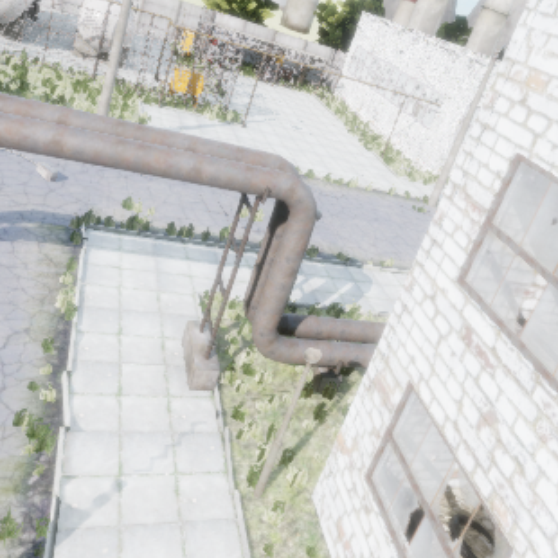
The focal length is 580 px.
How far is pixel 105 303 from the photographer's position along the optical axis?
608 inches

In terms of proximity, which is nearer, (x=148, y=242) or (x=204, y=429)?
(x=204, y=429)

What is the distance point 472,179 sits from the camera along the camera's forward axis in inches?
327

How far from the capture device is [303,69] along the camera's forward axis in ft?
161

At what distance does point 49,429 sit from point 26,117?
5461 millimetres

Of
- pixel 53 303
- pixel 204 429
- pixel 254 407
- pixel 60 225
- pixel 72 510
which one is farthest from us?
pixel 60 225

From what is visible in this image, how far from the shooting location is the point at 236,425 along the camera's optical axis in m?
13.2

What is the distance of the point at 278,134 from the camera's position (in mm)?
34095

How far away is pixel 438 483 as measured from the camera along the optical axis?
1259cm

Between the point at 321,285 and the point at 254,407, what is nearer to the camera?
the point at 254,407

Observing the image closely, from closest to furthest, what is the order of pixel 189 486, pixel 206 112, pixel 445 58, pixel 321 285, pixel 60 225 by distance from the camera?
pixel 189 486
pixel 60 225
pixel 321 285
pixel 206 112
pixel 445 58

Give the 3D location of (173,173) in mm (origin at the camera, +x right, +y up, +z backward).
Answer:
(-1922, 2013, -10764)

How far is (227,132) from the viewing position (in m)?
31.3

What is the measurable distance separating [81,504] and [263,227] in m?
13.0

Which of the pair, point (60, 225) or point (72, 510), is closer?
point (72, 510)

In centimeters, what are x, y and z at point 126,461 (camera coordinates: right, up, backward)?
(-273, -324, -1168)

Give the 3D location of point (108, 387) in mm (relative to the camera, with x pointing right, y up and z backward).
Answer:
(-3501, -2157, -13083)

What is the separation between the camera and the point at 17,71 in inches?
1104

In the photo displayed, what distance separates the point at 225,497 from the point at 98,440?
2636 millimetres

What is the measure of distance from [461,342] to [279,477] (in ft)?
18.6

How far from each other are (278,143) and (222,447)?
2282 cm

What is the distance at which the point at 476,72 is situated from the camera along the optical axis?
33.1 m

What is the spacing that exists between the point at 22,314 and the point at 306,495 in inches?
300
